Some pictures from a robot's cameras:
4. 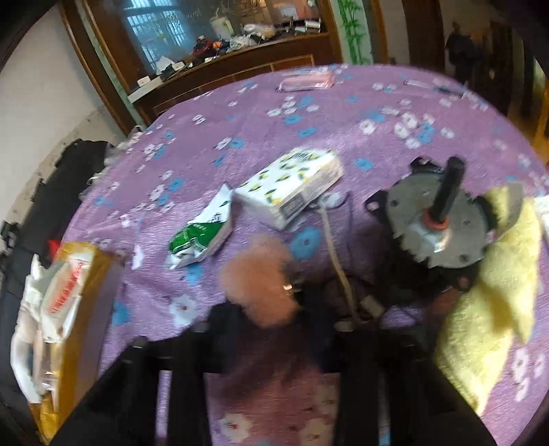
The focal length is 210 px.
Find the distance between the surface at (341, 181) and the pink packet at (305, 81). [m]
About 0.277 m.
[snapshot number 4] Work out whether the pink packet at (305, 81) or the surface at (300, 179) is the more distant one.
The pink packet at (305, 81).
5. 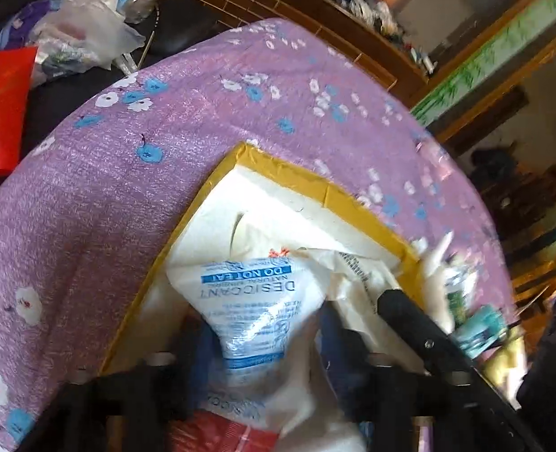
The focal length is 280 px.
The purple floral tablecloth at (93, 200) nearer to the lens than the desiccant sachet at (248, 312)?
No.
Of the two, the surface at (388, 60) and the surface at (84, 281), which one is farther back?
The surface at (388, 60).
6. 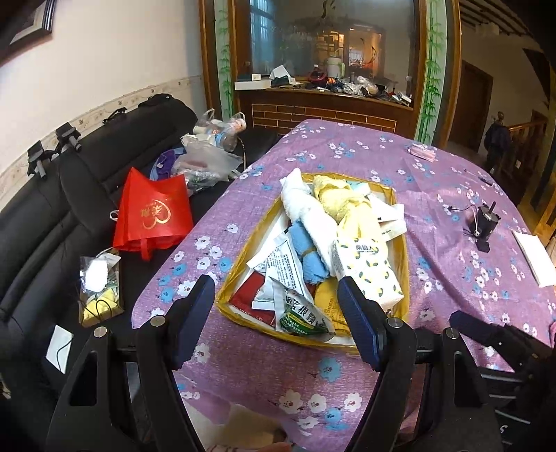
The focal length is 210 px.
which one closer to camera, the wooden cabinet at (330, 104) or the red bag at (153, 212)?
The red bag.
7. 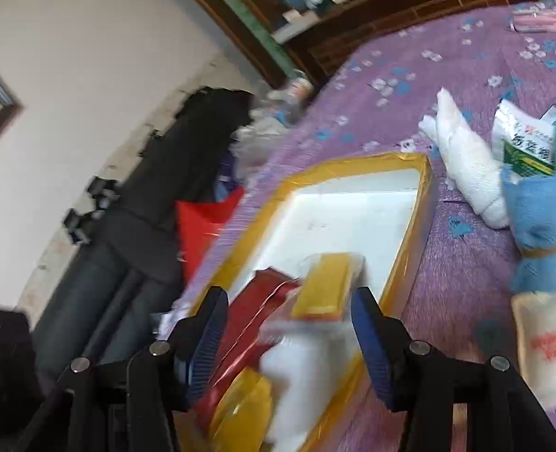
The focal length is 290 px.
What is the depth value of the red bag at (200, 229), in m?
About 0.848 m.
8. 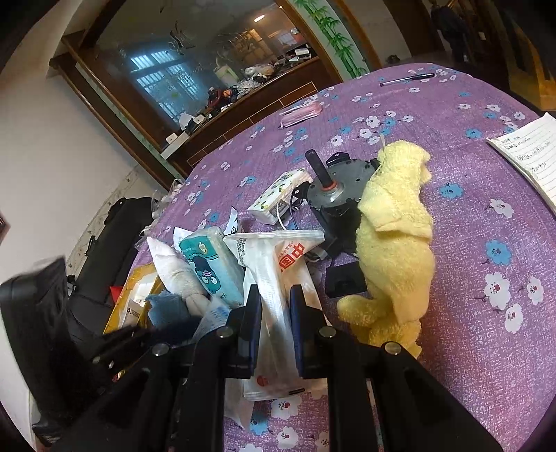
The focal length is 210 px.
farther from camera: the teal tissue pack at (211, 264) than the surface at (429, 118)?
No.
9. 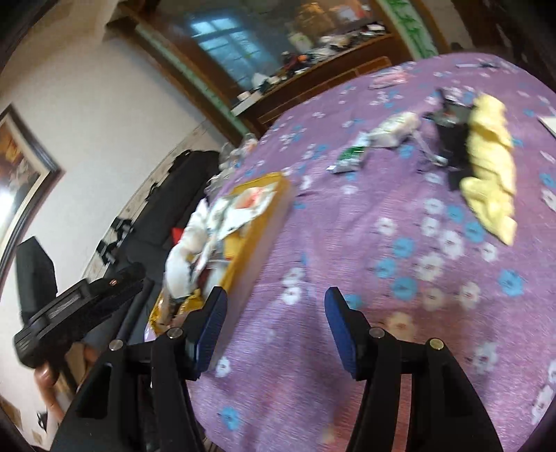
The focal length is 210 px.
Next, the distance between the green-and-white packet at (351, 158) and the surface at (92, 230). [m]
About 1.484 m.
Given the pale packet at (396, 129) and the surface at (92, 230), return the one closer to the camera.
The pale packet at (396, 129).
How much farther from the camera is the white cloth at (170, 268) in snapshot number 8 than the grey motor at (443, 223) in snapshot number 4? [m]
0.169 m.
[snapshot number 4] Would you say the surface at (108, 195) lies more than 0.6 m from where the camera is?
No.
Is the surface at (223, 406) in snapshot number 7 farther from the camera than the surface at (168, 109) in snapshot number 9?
No.
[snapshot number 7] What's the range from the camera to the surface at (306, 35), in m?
About 1.152 m.
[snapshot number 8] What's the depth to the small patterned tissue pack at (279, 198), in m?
About 0.224 m.
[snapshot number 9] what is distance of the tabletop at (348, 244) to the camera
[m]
About 0.203 m.
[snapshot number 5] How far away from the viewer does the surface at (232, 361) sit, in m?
About 0.101 m.
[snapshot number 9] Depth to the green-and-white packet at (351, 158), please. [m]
About 0.253 m.
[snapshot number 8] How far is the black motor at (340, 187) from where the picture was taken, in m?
About 0.141 m.
